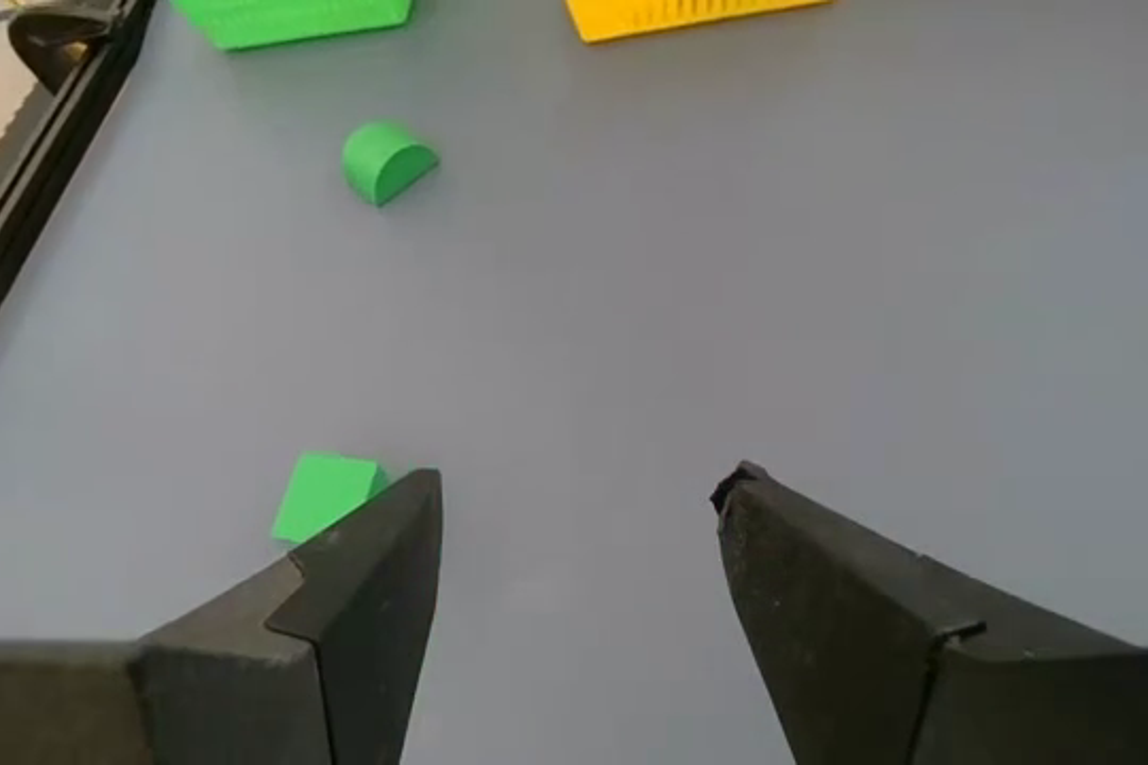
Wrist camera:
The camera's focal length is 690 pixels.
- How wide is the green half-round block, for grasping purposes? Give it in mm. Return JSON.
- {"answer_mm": 38}
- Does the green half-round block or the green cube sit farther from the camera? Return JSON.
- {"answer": "green half-round block"}
